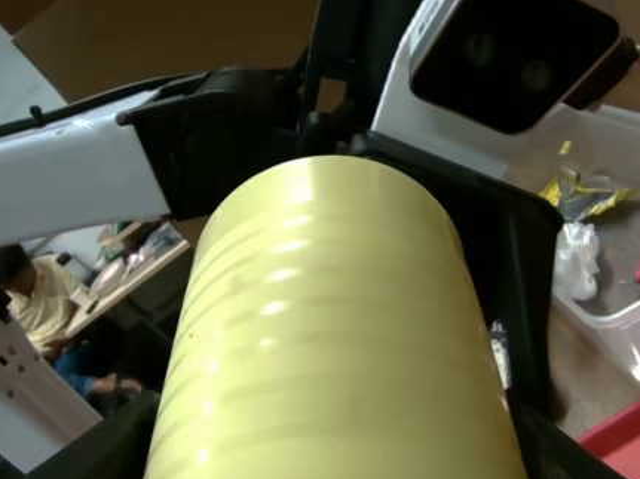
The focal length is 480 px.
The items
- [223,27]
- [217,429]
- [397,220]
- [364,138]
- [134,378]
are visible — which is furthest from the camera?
[134,378]

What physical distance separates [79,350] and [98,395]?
226mm

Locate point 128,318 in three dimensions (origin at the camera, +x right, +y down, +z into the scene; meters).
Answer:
(-0.946, 0.389, 2.386)

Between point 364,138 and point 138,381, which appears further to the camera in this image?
point 138,381

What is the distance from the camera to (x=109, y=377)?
2.245m

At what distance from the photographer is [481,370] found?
0.258 feet

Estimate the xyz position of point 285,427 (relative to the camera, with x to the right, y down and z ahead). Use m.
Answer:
(-0.004, 0.024, 0.062)

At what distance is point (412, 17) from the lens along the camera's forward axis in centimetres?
19.3

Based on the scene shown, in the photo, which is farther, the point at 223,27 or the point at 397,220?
the point at 223,27

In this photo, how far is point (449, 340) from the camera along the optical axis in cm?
7.7

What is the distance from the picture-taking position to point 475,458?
0.211 ft

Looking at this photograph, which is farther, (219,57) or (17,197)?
(219,57)

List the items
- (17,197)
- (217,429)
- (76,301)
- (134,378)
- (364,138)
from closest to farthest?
(217,429) → (364,138) → (17,197) → (76,301) → (134,378)

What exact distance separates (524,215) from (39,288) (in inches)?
93.13

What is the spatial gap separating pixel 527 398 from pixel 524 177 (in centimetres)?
55.2

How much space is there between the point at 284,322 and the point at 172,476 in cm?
2.6

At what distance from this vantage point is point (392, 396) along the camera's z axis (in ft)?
0.214

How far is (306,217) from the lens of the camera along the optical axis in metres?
0.089

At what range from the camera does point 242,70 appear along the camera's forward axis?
0.732ft

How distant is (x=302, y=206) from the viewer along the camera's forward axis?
91 mm

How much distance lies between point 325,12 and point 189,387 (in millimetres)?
178

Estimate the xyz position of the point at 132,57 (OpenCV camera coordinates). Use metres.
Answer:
(-0.302, -0.295, 0.780)

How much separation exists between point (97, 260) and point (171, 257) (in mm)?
541
